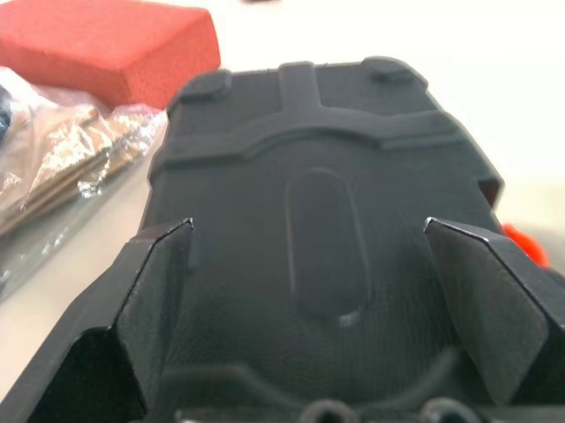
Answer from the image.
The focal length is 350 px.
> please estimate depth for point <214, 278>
0.101 m
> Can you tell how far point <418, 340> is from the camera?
0.086 m
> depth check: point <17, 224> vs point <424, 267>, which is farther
Point <17, 224>
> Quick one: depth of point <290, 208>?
0.117 m
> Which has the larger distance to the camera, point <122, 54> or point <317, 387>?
Point <122, 54>
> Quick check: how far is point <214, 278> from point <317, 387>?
0.040 m
